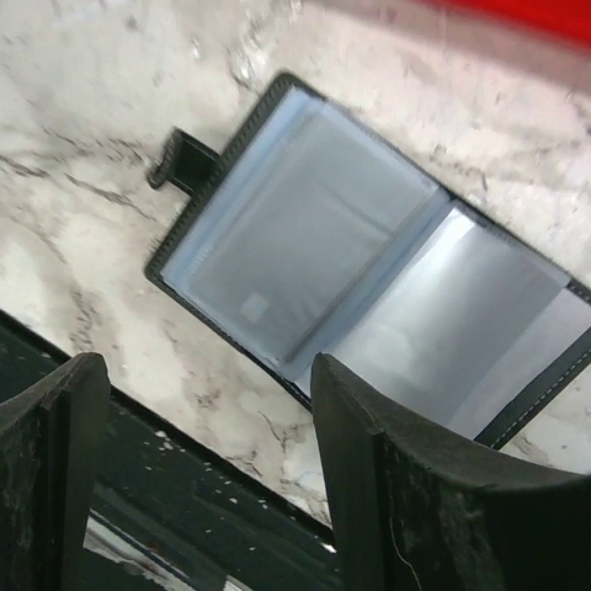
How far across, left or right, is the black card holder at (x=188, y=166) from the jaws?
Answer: left by 1.0 cm
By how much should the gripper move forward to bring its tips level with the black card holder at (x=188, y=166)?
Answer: 10.5 cm
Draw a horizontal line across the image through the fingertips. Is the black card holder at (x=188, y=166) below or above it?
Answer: above
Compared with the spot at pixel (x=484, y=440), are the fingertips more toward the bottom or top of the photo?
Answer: top
